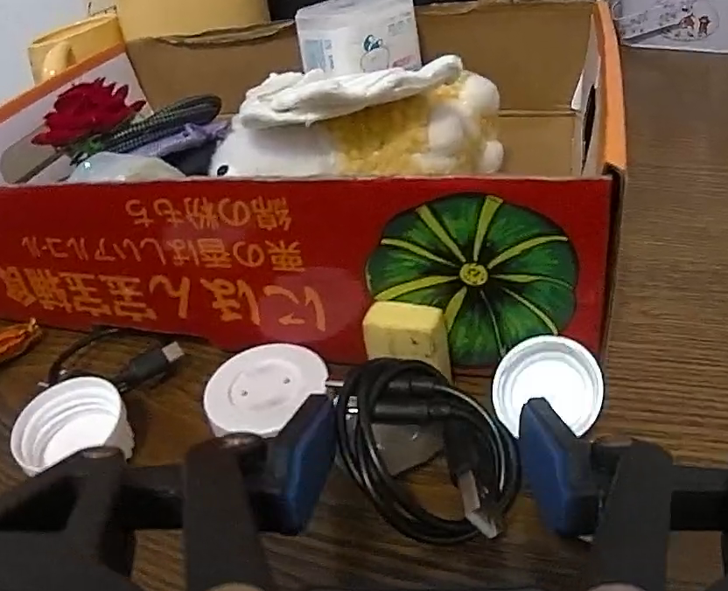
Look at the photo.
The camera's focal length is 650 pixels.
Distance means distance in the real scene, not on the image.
Find the distance between pixel (551, 327) and pixel (140, 363). No need to be exact.

The distance is about 0.14 m.

What's the camera depth reading for pixel (140, 363)? No need to be exact.

I'd say 0.22 m.

closer to camera: pixel (517, 406) or pixel (10, 326)?

Should be pixel (517, 406).

Of pixel (41, 295) and pixel (120, 131), which lies nearer to the camera?

Pixel (41, 295), by the look of it.

Compute the depth of pixel (491, 143) in camera coordinates. No need to be exact.

0.28 m, roughly.

Can you tell how far pixel (551, 327) is from the camera? No need to be exact.

Around 0.18 m.

Straight-line distance, pixel (517, 406) to pixel (491, 143)? No need to be exact.

Somewhere around 0.15 m.

Q: distance between pixel (10, 326) and pixel (120, 131)? No need to be exact.

Somewhere around 0.11 m.

